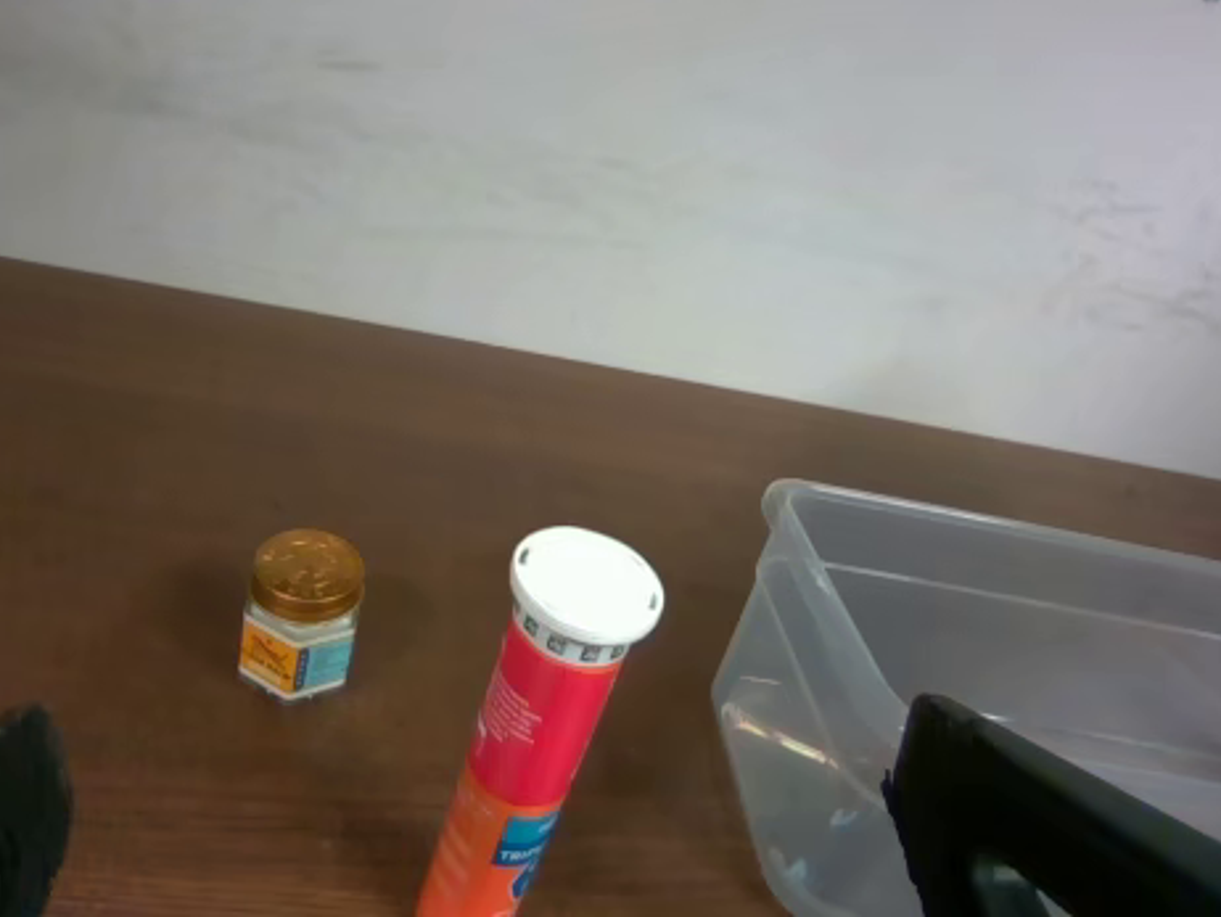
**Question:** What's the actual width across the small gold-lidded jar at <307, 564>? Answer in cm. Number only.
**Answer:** 3.9

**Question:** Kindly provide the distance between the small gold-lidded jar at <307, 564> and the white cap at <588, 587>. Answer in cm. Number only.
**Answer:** 14.7

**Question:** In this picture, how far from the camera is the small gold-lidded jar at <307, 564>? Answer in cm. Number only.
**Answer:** 30.0

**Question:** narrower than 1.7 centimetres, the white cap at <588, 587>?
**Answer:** no

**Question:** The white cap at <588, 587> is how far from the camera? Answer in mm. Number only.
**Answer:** 180

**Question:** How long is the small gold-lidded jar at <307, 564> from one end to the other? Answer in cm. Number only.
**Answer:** 6.1

